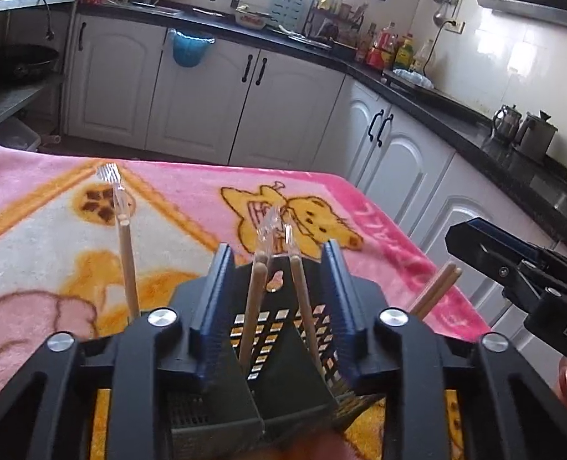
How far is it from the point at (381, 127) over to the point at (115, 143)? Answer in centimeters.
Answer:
I'd say 117.5cm.
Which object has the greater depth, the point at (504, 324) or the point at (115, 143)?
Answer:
The point at (115, 143) is the farther one.
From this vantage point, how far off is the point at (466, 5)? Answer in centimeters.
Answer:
131.8cm.
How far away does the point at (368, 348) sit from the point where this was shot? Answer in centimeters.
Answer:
It's 7.8cm away.
